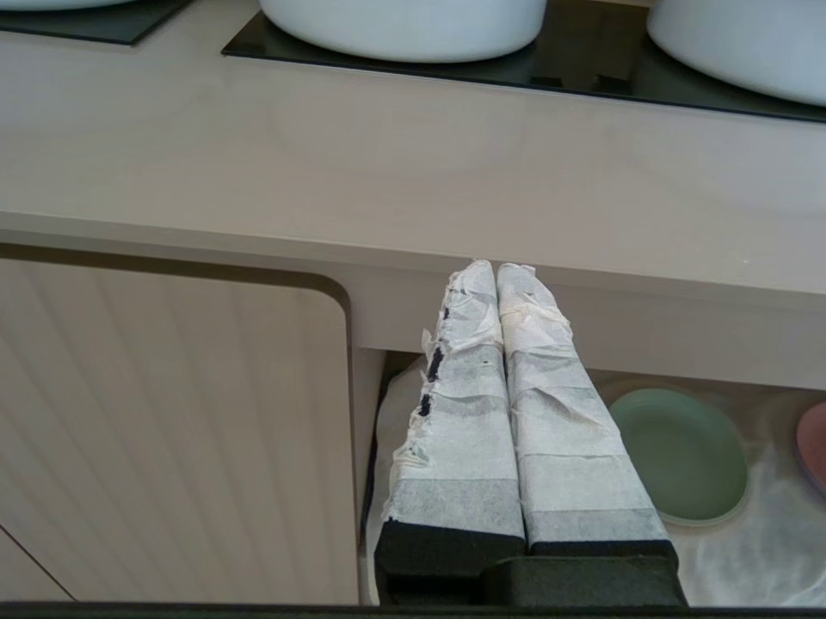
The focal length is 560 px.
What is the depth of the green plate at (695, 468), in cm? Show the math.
Actual size: about 19.5 cm
Edges: (656, 389), (722, 521)
Apparent size = sqrt((722 - 656)^2 + (521 - 389)^2) = 148 px
Depth = focal length * actual size / apparent size = 560 * 19.5 / 148 = 73.8 cm
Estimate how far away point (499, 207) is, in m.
0.397
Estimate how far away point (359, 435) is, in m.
0.519
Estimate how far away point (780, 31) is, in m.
0.553
